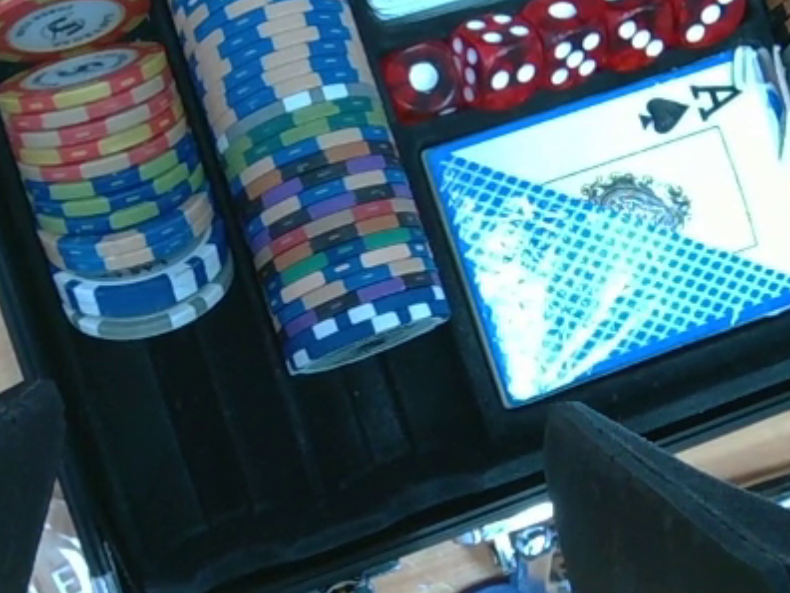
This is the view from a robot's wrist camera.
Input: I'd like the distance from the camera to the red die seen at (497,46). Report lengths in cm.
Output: 20.3 cm.
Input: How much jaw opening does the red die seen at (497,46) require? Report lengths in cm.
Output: 2.0 cm.
